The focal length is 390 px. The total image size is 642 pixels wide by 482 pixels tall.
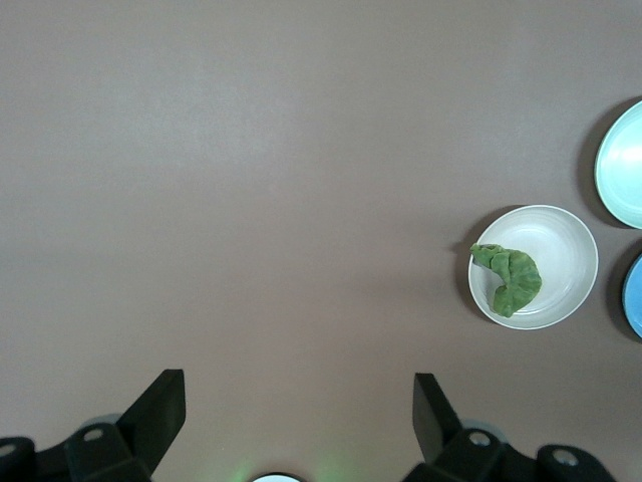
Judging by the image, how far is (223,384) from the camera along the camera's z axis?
2.207 ft

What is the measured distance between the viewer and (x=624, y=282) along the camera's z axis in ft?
1.988

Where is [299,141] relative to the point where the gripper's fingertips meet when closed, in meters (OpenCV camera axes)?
(-0.027, -0.220, 0.423)

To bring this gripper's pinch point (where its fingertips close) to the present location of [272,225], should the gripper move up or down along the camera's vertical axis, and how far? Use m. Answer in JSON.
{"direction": "up", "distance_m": 0.094}

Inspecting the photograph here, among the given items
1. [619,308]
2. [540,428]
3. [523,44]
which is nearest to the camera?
[523,44]

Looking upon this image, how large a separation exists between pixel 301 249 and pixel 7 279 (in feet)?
1.622

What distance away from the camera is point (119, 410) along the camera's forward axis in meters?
0.687

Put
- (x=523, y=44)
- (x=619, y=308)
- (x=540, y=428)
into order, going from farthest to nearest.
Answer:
(x=540, y=428), (x=619, y=308), (x=523, y=44)

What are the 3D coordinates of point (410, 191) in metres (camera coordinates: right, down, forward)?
(0.133, -0.083, 0.599)

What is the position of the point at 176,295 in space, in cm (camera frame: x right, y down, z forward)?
(-24.5, 8.3, 64.2)

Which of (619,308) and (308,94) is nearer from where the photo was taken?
(308,94)

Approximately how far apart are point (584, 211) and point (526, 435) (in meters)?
0.398

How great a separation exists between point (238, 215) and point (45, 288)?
13.89 inches

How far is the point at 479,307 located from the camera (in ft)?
1.989

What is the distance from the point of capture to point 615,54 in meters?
0.554

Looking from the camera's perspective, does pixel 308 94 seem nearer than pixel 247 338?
Yes

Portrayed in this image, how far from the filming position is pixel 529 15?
54.6cm

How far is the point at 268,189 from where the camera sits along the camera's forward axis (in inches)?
23.75

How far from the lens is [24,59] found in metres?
0.572

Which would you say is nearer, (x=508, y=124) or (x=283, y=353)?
(x=508, y=124)

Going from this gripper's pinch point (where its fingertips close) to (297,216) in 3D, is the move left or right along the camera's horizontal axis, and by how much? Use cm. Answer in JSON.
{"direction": "left", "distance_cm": 3.2}

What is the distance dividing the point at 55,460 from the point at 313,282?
534 millimetres

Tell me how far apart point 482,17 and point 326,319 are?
508mm

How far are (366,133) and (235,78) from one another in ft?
0.689

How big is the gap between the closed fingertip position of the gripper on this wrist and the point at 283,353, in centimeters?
51.3

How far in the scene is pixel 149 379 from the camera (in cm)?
67.4

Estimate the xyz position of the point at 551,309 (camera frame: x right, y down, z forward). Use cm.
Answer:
(36.2, 10.3, 61.5)
